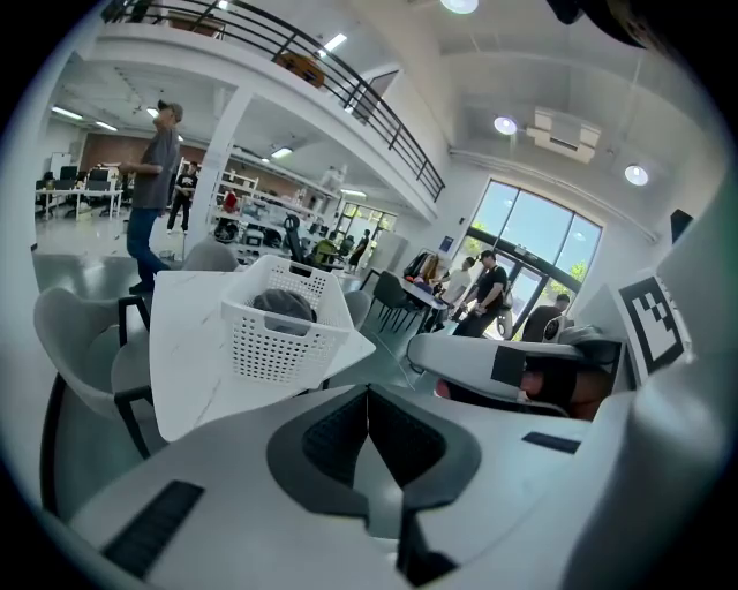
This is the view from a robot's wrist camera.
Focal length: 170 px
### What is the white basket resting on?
It is resting on a white table with a marble-like top.

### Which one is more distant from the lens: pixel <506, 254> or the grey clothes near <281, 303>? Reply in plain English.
That would be pixel <506, 254>.

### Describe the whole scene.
This is a bright, high-ceilinged indoor space with a railed upper level, tables, chairs and shelves, and several people standing around. In the foreground, a gripper with dark jaws faces a white table holding a white plastic basket with something dark grey inside. Tall windows and glass doors let in daylight at the back.

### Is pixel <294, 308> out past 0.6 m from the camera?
no

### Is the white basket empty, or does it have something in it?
It has something in it

